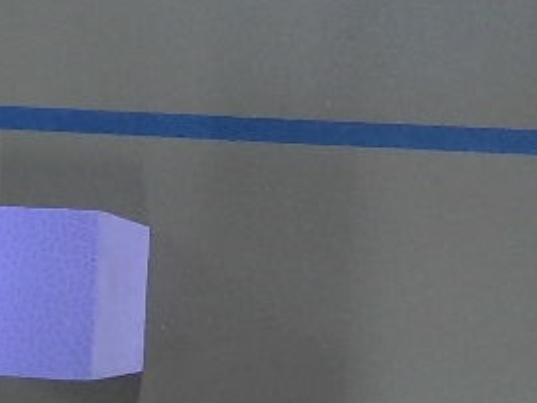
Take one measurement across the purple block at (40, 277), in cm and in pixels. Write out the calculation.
Actual span ~ 5.9 cm
Edge pixels: (35, 375), (44, 208)
Span in the image = sqrt((44 - 35)**2 + (375 - 208)**2) = 167 px
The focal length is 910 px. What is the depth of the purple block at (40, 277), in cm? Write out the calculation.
Depth = focal length * actual span / span in the image = 910 * 5.9 / 167 = 32.1 cm
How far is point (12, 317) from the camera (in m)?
0.322
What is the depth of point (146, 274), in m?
0.378
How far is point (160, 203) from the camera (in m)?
0.380
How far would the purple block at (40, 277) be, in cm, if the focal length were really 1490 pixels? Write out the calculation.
Depth = focal length * actual span / span in the image = 1490 * 5.9 / 167 = 52.6 cm
